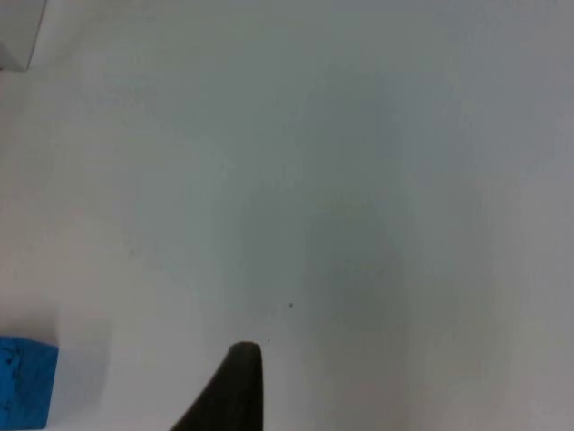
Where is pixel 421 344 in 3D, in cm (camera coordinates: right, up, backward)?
(8.6, -8.2, -35.3)

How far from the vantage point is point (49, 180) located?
0.40 m

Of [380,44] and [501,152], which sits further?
[380,44]

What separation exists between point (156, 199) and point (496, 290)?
0.24 metres

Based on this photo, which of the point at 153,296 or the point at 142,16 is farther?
the point at 142,16

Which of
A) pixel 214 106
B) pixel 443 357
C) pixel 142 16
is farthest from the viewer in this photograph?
pixel 142 16

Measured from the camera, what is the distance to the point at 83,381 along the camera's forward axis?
1.136 feet

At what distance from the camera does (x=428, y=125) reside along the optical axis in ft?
1.34

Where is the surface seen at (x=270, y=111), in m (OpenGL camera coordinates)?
(-0.012, 0.078, -0.414)

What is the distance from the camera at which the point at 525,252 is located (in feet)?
1.23

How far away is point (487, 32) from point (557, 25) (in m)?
0.06

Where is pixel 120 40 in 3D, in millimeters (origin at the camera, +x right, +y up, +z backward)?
(-129, 136, -436)

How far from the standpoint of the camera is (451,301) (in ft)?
1.19

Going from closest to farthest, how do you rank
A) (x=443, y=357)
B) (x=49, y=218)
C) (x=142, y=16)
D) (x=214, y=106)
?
(x=443, y=357)
(x=49, y=218)
(x=214, y=106)
(x=142, y=16)

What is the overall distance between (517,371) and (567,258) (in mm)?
85

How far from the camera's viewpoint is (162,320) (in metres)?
0.36

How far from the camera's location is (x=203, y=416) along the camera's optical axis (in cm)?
8.7

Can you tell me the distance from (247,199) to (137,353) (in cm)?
12.6

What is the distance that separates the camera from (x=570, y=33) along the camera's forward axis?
1.429 feet

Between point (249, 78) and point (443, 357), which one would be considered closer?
point (443, 357)

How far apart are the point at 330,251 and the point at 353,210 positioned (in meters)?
0.04

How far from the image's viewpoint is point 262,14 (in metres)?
0.44

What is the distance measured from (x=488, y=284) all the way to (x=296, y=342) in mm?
133
